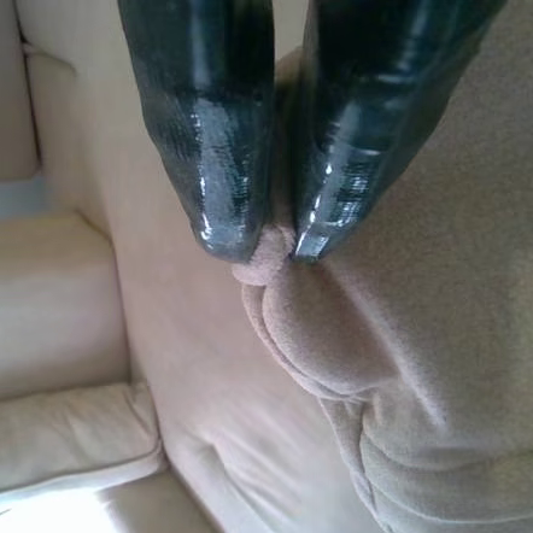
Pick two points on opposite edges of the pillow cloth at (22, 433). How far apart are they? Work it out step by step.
Physical size ≈ 20.9 cm
Opposite edges: (15, 399), (36, 495)
Size in the image = √((36 - 15)² + (495 - 399)²) = 98 px
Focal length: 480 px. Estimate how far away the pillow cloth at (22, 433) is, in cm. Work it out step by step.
Depth = focal length × physical size / size in the image = 480 × 20.9 / 98 = 102.4 cm
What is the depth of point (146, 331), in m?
0.905
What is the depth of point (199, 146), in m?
0.060
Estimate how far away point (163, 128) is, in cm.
6.0
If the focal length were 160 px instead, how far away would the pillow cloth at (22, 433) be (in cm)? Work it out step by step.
Depth = focal length × physical size / size in the image = 160 × 20.9 / 98 = 34.1 cm
